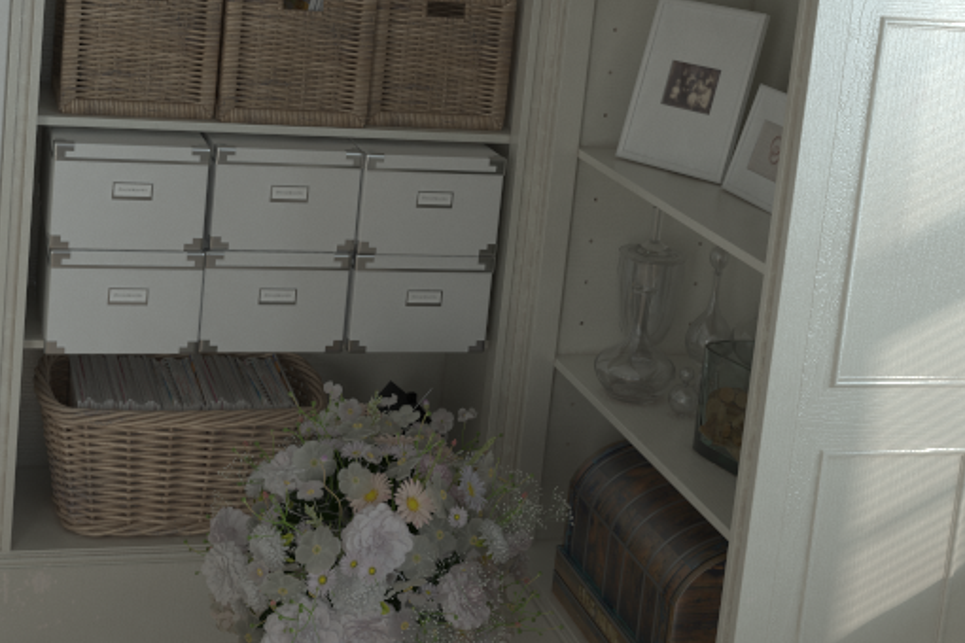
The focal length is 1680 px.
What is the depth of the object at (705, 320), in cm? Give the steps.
Endpoints: (725, 251), (687, 377)
Physical size ≈ 24.3 cm
Size in pixels = sqrt((725 - 687)^2 + (377 - 251)^2) = 132 px
Depth = focal length * physical size / size in pixels = 1680 * 24.3 / 132 = 309.3 cm
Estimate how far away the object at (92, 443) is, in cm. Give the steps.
Endpoints: (84, 357), (77, 531)
Physical size ≈ 33.3 cm
Size in pixels = sqrt((84 - 77)^2 + (531 - 357)^2) = 174 px
Depth = focal length * physical size / size in pixels = 1680 * 33.3 / 174 = 321.5 cm
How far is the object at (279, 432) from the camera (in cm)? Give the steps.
Endpoints: (258, 354), (246, 476)
Physical size ≈ 24.1 cm
Size in pixels = sqrt((258 - 246)^2 + (476 - 354)^2) = 123 px
Depth = focal length * physical size / size in pixels = 1680 * 24.1 / 123 = 329.2 cm
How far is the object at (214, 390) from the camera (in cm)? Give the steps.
Endpoints: (201, 354), (215, 512)
Physical size ≈ 30.9 cm
Size in pixels = sqrt((215 - 201)^2 + (512 - 354)^2) = 159 px
Depth = focal length * physical size / size in pixels = 1680 * 30.9 / 159 = 326.5 cm
